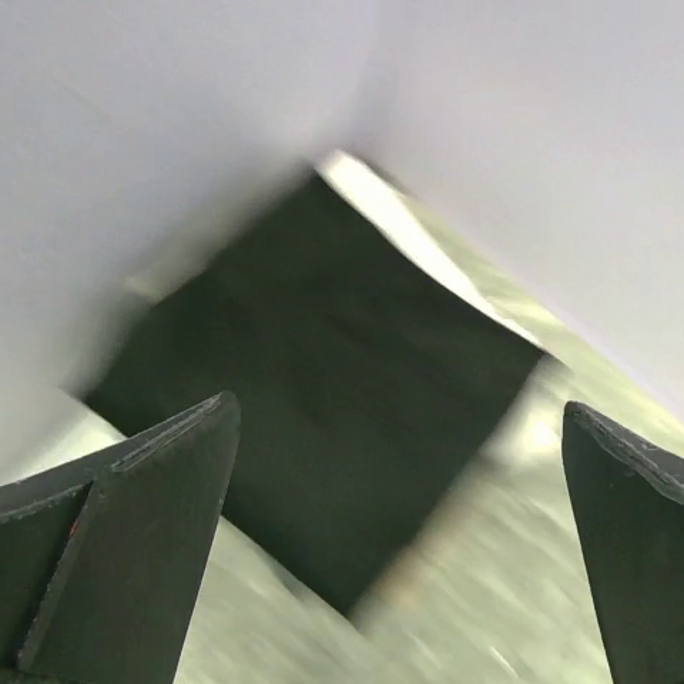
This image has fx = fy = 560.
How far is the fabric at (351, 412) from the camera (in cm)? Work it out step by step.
Actual span ≈ 22.6 cm
Endpoints: (187, 283), (448, 488)
Span in pixels = sqrt((448 - 187)^2 + (488 - 283)^2) = 332 px
Depth = focal length * actual span / span in pixels = 560 * 22.6 / 332 = 38.1 cm
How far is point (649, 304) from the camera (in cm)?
46.6
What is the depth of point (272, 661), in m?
0.390
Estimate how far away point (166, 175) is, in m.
0.324
